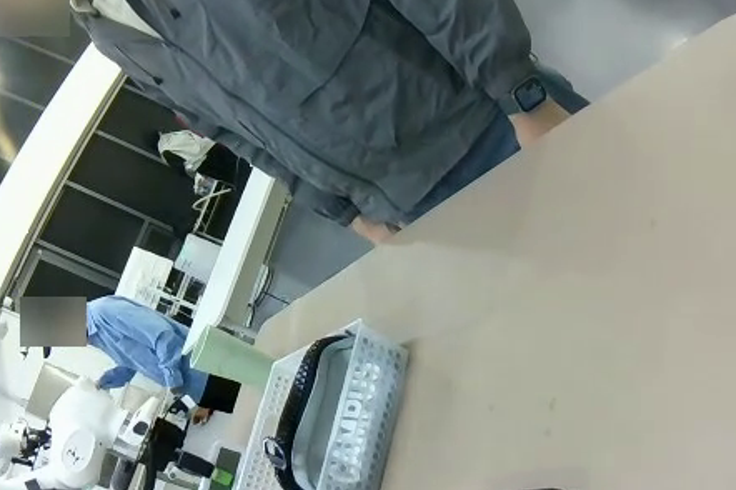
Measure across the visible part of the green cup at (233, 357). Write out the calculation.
Physical span ≈ 7.4 cm
Opposite edges: (224, 377), (242, 341)
Apparent span = sqrt((242 - 224)^2 + (377 - 341)^2) = 40 px
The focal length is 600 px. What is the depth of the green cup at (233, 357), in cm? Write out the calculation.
Distance from the camera = focal length * physical span / apparent span = 600 * 7.4 / 40 = 111.0 cm
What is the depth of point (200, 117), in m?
0.839
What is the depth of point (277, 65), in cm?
67.6
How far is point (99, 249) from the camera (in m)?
5.463
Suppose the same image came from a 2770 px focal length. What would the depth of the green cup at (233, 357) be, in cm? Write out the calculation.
Distance from the camera = focal length * physical span / apparent span = 2770 * 7.4 / 40 = 512.5 cm
